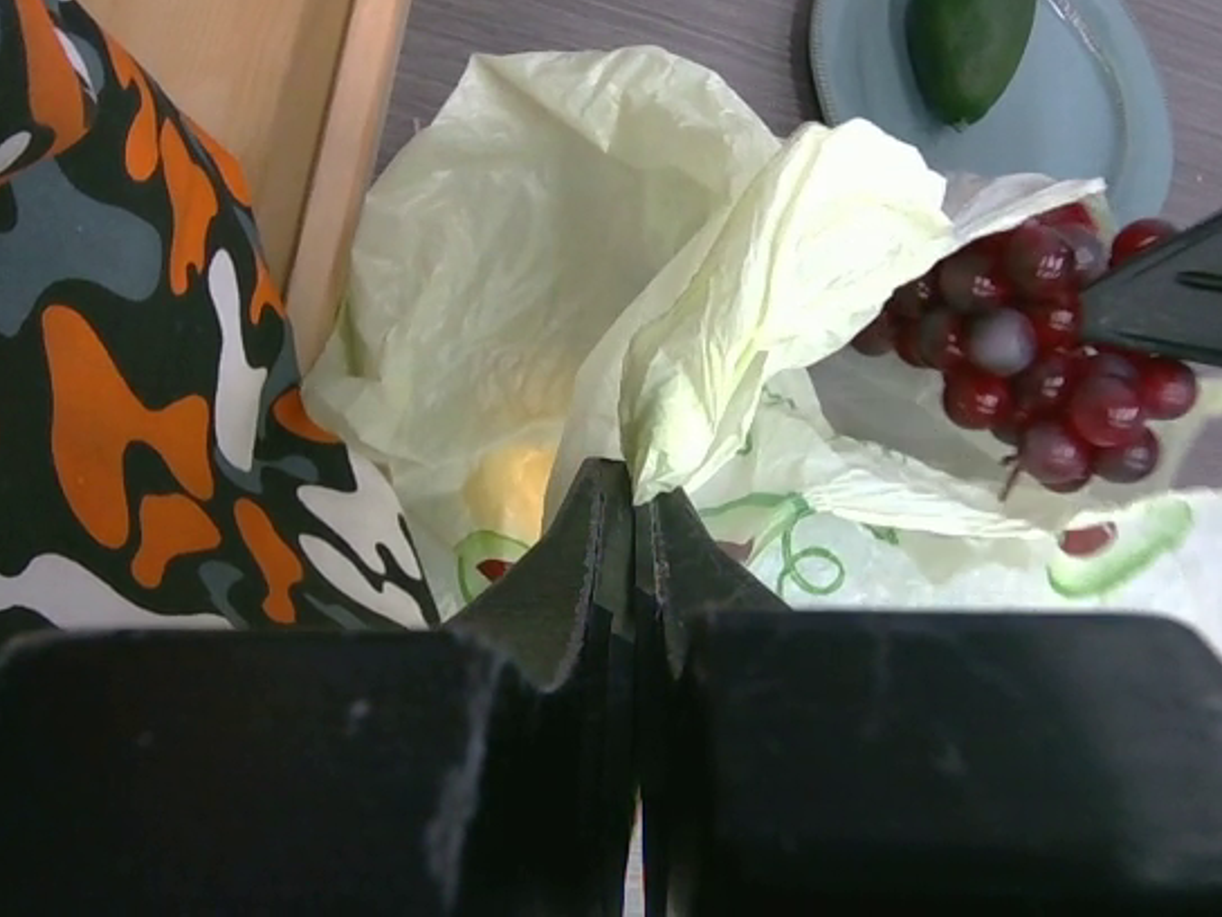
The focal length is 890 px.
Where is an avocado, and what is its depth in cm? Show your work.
Pixel: (973, 19)
Edges: (909, 5), (1024, 44)
Span in the image = √((1024 - 909)² + (44 - 5)²) = 121 px
Actual span ≈ 5.8 cm
Distance = focal length × actual span / span in the image = 890 × 5.8 / 121 = 42.7 cm
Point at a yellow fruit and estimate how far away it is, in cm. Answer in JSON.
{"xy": [506, 493], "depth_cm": 24.2}
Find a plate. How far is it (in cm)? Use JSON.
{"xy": [1083, 106], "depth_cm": 47.8}
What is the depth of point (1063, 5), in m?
0.48
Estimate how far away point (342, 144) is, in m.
0.31
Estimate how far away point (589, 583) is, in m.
0.09
